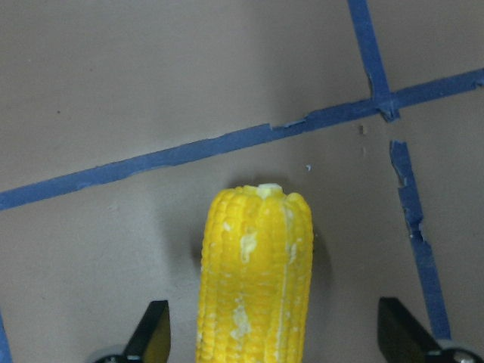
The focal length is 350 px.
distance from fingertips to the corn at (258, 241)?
1.5 inches
